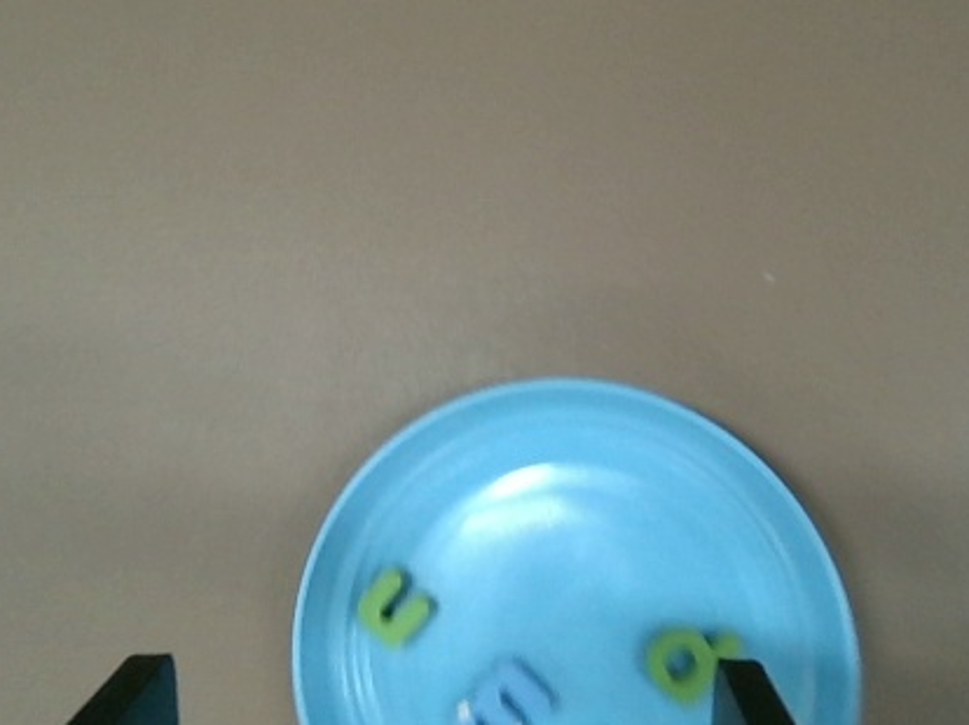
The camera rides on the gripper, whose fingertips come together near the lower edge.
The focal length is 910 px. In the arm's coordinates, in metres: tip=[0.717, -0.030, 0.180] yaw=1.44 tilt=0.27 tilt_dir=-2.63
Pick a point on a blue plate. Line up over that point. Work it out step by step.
Blue plate: pixel (537, 571)
Going straight down, the gripper lands at: (553, 590)
Gap right in the image ≈ -0.006 m
Gap up in the image ≈ 0.006 m
Image right, in the arm's axes = (cos(yaw), sin(yaw)) = (cos(1.44), sin(1.44)) = (0.130, 0.991)
Image up, in the arm's axes = (-sin(yaw), cos(yaw)) = (-0.991, 0.130)
Move = gap right · image right + gap up · image up = -0.006 · (0.130, 0.991) + 0.006 · (-0.991, 0.130) = (-0.007, -0.005) m
New position = tip + move = (0.717, -0.030) + (-0.007, -0.005) = (0.710, -0.035) m
Length of the move = √((-0.007)² + (-0.005)²) = 0.009 m
Lined up already (within 0.02 m)? 0.009 < 0.02, so yes
